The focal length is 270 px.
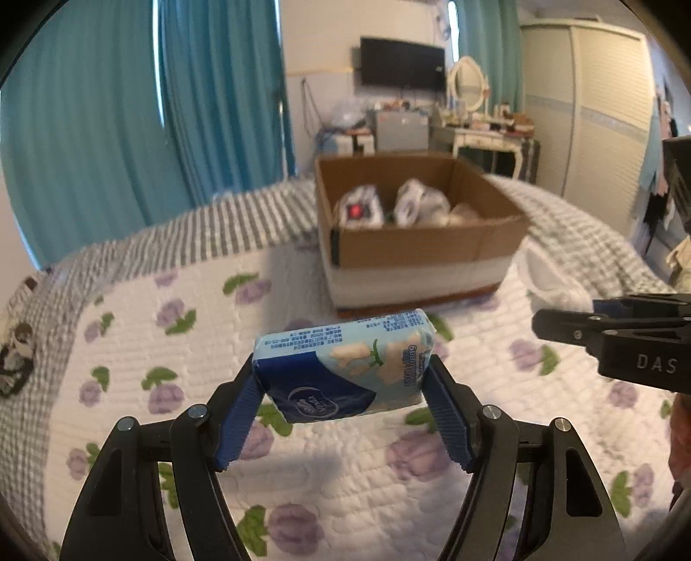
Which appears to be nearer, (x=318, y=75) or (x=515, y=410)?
(x=515, y=410)

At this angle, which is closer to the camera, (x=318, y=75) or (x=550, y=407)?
(x=550, y=407)

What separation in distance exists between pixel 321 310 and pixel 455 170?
0.29m

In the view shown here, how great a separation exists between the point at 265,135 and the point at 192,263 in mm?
1843

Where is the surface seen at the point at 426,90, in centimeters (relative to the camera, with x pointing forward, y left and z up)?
(163.9, -68.3, 162.9)

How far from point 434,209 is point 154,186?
5.549ft

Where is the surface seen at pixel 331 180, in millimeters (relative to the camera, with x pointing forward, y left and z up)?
(347, 16, 152)

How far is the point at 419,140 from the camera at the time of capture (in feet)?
5.28

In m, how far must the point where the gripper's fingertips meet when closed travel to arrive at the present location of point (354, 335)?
0.04

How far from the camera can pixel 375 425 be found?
191 millimetres

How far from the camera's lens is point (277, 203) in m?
0.47

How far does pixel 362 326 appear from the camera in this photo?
10.4cm

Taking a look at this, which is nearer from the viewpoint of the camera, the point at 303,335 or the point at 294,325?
the point at 303,335

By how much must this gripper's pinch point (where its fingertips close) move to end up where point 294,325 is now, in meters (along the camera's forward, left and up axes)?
(0.145, 0.050, -0.002)

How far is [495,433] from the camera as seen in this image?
0.203 feet

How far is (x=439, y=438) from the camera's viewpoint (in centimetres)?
17.2

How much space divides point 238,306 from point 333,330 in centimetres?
23.3

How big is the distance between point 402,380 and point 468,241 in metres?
0.17

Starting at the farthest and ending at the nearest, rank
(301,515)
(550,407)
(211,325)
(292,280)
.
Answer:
(292,280) → (211,325) → (550,407) → (301,515)

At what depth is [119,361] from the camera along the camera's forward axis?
9.65 inches

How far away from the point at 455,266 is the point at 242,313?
0.24 meters

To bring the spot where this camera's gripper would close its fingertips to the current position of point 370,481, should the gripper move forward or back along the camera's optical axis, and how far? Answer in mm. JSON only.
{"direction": "forward", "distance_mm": 24}

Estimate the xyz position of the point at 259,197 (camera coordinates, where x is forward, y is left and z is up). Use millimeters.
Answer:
(496, 168, 187)

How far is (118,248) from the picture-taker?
45.7cm

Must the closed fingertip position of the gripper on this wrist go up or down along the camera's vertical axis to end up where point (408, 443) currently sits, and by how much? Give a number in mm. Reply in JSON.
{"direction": "down", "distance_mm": 80}

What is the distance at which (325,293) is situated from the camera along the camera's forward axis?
30.6cm

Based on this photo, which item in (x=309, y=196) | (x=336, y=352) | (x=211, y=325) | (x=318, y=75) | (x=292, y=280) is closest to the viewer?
(x=336, y=352)
